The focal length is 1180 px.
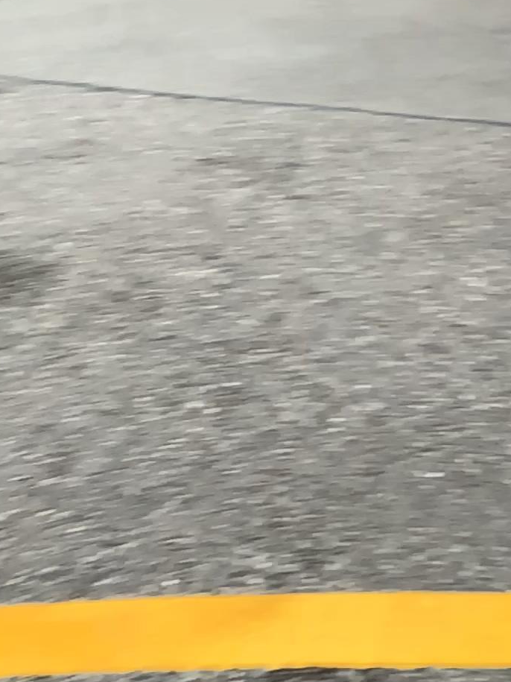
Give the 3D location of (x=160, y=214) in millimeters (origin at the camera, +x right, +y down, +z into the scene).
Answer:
(-260, -349, 3298)

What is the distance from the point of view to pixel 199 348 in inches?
103

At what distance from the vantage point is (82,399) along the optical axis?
2517mm

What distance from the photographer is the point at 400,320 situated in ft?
8.53

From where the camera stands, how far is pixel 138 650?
185cm

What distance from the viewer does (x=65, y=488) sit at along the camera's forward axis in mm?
2256

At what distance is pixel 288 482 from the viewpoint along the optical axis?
2.16 meters

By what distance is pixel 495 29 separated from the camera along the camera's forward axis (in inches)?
171

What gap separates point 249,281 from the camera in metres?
2.86

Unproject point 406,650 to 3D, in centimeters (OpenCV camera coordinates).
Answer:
(23, 47, 176)

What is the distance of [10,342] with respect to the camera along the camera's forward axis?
2.78m

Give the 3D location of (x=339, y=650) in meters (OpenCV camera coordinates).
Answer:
(0.13, 0.47, 1.78)
